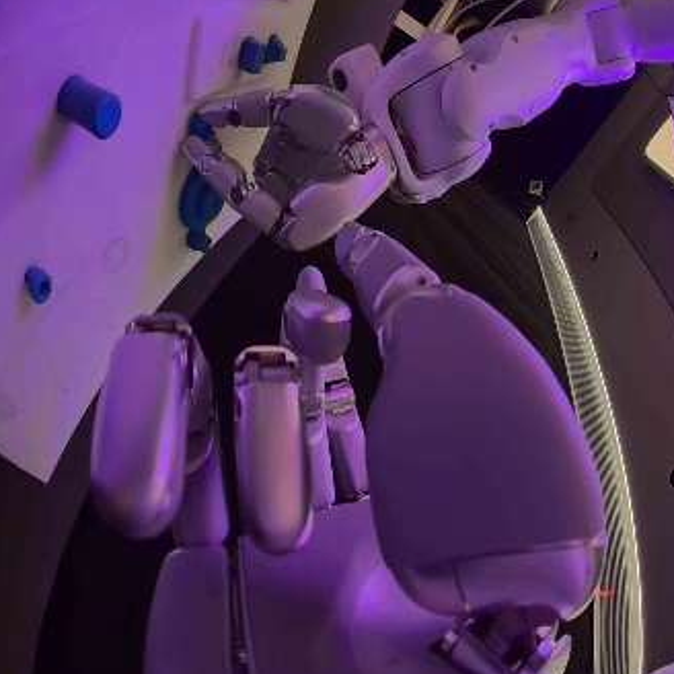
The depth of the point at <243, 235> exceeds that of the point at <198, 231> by 19.2 centimeters.
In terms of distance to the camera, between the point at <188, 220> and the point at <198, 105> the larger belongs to the point at <188, 220>.
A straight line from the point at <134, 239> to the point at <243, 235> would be 27.3 centimeters long.
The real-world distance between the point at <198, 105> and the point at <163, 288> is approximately 15.3 centimeters.
